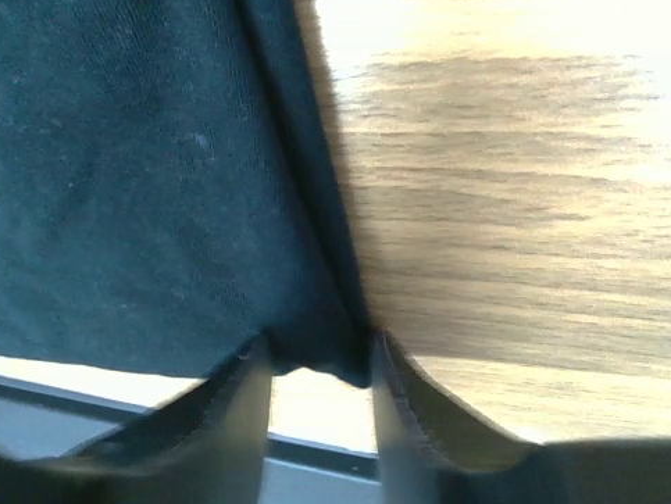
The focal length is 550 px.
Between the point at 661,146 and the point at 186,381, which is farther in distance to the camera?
the point at 186,381

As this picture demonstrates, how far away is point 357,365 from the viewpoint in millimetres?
137

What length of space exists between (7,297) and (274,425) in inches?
3.67

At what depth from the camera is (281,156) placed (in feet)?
0.341

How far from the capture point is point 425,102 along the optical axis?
3.84 inches

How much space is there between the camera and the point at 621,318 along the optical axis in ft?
0.385

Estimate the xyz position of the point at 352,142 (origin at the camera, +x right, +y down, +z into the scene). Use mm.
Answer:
(3, -21, 107)

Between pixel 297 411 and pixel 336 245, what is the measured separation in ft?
0.273

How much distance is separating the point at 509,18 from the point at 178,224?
76 millimetres

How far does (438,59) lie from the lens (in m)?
0.092

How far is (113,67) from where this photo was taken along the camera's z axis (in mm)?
99

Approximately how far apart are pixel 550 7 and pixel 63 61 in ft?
0.276

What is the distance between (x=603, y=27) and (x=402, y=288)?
67 mm

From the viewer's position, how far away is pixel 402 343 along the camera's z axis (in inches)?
5.57

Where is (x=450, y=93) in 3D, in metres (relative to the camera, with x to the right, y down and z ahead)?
(0.020, -0.027, 0.095)

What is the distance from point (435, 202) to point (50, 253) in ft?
0.316

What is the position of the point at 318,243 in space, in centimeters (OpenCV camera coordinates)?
(-0.4, -0.2, 11.7)

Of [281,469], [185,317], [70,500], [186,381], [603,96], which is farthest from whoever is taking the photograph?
[281,469]

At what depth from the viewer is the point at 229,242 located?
0.119 metres

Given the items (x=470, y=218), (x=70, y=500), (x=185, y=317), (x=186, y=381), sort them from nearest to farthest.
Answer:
(x=70, y=500) → (x=470, y=218) → (x=185, y=317) → (x=186, y=381)

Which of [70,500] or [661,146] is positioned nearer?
[70,500]

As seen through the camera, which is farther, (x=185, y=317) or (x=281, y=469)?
(x=281, y=469)

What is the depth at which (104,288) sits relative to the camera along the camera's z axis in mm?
143
